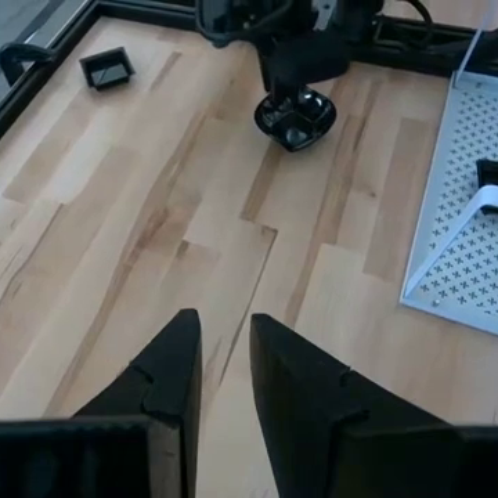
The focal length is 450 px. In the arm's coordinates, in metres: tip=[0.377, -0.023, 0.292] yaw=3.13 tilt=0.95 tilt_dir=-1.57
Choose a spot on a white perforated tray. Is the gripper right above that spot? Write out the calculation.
White perforated tray: pixel (490, 285)
Going straight down, the gripper lands at: (212, 487)
Error right in the picture ~ 0.257 m
Error up in the picture ~ 0.157 m
Picture right, in the arm's axes = (cos(yaw), sin(yaw)) = (cos(3.13), sin(3.13)) = (-1.000, 0.012)
Picture up, in the arm's axes = (-sin(yaw), cos(yaw)) = (-0.012, -1.000)
Move = error right * picture right + error up * picture up = 0.257 * (-1.000, 0.012) + 0.157 * (-0.012, -1.000) = (-0.259, -0.154) m
New position = tip + move = (0.377, -0.023) + (-0.259, -0.154) = (0.118, -0.177) m
Length of the move = sqrt((-0.259)**2 + (-0.154)**2) = 0.301 m
Lined up (within 0.02 m)? 0.301 >= 0.02, so no
